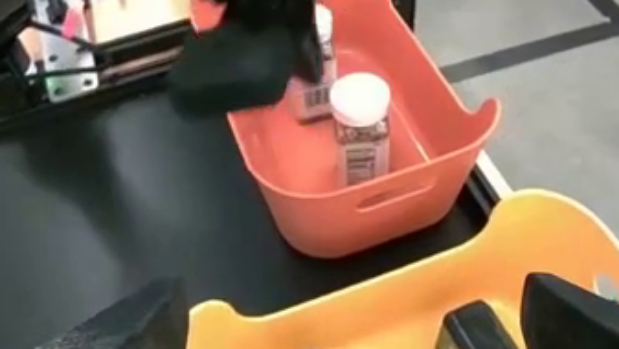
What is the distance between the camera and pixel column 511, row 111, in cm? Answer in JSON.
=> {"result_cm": 169.7}
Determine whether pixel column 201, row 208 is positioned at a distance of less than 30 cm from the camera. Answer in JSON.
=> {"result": false}
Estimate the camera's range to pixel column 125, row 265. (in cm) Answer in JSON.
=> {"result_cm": 50.4}
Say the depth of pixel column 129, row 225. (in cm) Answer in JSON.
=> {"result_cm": 52.9}
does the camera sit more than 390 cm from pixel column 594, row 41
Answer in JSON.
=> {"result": false}
